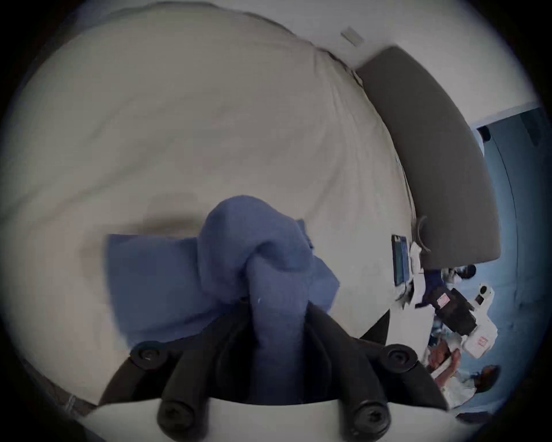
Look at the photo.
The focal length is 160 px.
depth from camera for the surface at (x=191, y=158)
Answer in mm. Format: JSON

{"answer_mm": 168}

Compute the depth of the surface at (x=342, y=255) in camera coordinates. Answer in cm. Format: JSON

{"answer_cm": 26.8}

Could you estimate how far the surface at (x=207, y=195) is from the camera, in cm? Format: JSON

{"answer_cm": 17.0}

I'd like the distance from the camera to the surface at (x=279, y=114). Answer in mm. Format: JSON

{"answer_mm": 261}

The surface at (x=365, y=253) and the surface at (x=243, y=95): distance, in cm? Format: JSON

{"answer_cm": 38.9}

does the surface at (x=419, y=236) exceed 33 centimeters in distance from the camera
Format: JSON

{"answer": true}

